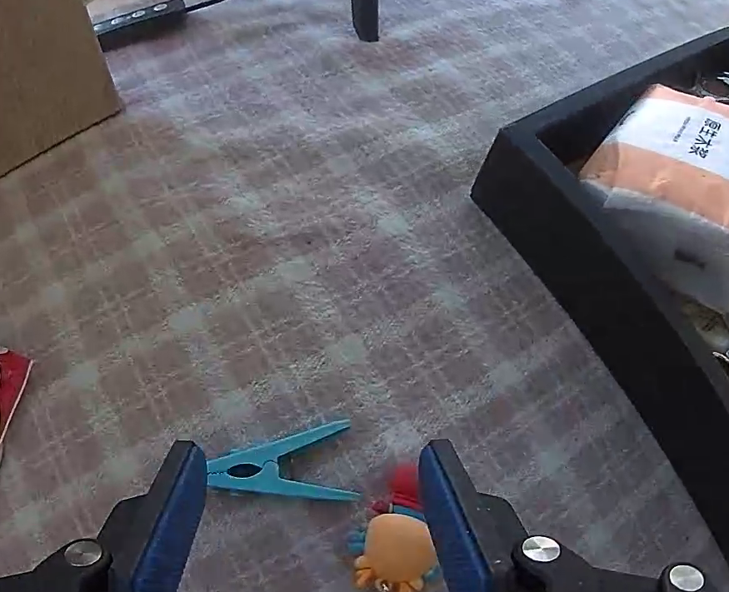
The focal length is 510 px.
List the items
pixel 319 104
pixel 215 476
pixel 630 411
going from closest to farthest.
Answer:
pixel 215 476 → pixel 630 411 → pixel 319 104

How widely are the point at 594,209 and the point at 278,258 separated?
12.9cm

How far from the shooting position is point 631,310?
0.595 feet

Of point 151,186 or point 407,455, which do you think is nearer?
point 407,455

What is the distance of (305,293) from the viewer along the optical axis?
0.205 meters

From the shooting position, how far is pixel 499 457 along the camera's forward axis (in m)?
0.187

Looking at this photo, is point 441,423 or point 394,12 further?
point 394,12

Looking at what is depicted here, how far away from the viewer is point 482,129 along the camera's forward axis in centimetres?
25.6

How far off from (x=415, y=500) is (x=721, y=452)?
12.8 centimetres

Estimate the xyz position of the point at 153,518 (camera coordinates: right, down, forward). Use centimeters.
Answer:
(-3.8, 4.1, 8.3)

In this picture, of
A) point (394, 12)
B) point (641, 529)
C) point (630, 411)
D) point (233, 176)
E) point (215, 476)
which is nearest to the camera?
point (215, 476)

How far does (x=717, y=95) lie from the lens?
0.272 meters

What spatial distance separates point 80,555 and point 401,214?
187 mm

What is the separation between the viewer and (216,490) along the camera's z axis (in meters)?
0.169

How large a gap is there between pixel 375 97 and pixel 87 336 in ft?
0.604

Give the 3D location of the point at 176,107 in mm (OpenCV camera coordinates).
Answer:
(-95, -98, 240)

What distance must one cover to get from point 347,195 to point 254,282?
59mm

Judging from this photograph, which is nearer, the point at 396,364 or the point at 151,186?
the point at 396,364

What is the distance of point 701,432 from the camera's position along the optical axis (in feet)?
0.559

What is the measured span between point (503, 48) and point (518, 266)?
6.32 inches

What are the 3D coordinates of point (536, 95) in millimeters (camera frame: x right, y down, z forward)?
(103, -118, 276)

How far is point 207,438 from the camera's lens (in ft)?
0.578

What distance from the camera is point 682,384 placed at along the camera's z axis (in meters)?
0.171
